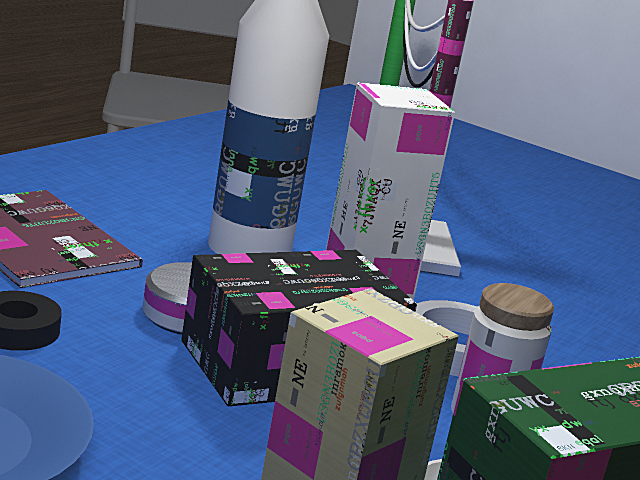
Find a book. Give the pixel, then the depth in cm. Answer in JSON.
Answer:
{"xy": [54, 242], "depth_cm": 108.4}

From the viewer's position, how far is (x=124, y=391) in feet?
2.860

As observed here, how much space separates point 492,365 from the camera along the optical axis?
0.875 meters

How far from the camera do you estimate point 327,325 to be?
61.3 cm

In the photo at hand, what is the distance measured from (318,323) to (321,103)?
1177 mm

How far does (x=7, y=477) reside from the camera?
734 millimetres

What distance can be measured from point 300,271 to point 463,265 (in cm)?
34.3

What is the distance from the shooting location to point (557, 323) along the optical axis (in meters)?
1.132

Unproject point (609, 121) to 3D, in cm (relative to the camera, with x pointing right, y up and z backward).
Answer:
(42.9, 17.6, -167.4)

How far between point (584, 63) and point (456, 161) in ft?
0.864

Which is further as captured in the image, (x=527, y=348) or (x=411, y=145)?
(x=411, y=145)

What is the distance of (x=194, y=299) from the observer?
932 mm

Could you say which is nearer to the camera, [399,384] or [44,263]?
[399,384]

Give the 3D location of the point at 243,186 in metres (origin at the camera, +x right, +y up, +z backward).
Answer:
(-0.075, 0.053, -1.110)

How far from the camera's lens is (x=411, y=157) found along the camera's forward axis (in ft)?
3.306

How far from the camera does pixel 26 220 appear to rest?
3.681 feet

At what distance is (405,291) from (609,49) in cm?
75.4

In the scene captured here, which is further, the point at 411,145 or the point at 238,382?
the point at 411,145
